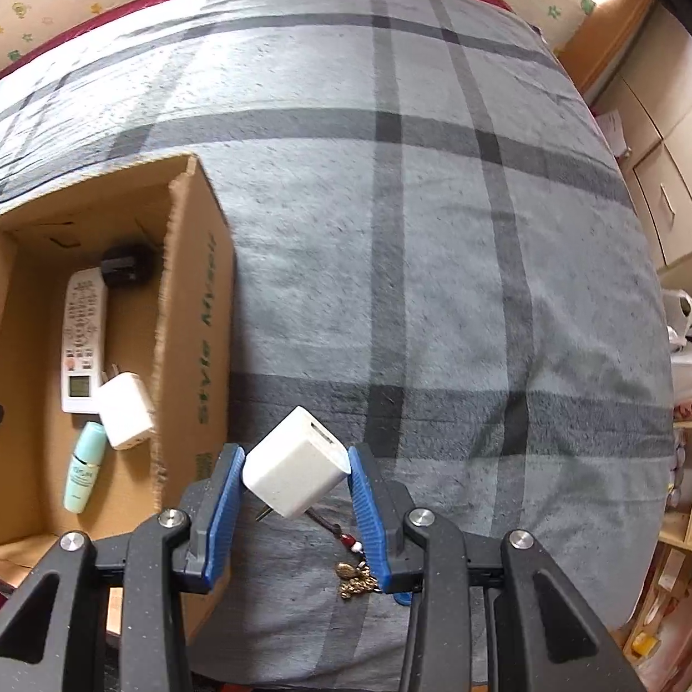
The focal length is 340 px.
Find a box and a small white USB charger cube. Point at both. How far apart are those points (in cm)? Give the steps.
Box: at (168, 327), depth ≈ 16.3 cm
Small white USB charger cube: at (298, 461), depth ≈ 10.8 cm
Gap across the image ≈ 8.2 cm
Depth gap = 16.3 − 10.8 = 5.5 cm
Straight-line distance = √(gap across the image² + depth gap²) = √(8.2² + 5.5²) = 9.9 cm
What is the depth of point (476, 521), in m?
0.223
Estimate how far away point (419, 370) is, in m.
0.250
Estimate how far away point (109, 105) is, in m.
0.346
